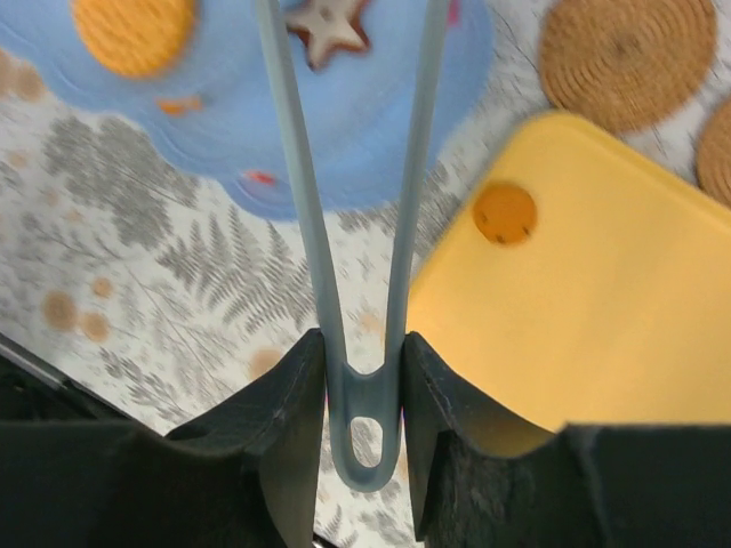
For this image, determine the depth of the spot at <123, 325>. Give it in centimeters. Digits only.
44.4
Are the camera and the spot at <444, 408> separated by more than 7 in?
no
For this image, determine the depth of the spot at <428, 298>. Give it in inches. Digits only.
14.7
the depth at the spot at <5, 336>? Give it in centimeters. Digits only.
47.9
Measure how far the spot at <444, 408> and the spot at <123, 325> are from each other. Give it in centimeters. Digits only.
42.7
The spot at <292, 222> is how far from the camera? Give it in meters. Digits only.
0.392
